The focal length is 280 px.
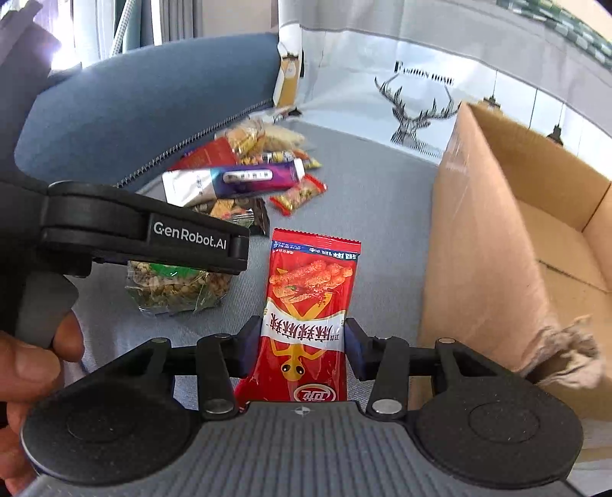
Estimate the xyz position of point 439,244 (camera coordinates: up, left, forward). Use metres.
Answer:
(0.011, -0.118, 0.229)

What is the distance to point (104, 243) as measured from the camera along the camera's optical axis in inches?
2.85

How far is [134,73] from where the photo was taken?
23.6 cm

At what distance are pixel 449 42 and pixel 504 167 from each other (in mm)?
338

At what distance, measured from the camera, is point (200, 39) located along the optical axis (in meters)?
0.35

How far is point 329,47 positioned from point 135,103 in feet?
1.50

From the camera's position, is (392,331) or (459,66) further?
(459,66)

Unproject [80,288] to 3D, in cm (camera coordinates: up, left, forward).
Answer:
(-3.0, 21.1, 21.0)

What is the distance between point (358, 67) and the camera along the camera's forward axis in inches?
19.73

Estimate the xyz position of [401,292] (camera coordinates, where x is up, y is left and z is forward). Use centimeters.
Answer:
(-3.1, -8.7, 24.2)

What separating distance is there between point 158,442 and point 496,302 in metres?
0.13

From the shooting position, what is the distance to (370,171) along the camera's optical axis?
15.01 inches

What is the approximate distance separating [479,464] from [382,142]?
0.50 m

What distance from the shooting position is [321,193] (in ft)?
1.09

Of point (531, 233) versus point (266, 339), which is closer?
point (266, 339)

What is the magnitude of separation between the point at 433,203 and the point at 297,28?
0.46 metres

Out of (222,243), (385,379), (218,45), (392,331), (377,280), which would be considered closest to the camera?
(385,379)

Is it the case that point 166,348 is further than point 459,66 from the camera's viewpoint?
No

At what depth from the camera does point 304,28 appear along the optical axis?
0.48m

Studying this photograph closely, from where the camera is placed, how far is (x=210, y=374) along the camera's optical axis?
0.233 feet

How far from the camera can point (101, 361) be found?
0.542ft

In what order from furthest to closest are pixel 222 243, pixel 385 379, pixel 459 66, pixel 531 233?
pixel 459 66
pixel 531 233
pixel 222 243
pixel 385 379

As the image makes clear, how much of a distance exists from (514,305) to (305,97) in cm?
60.2
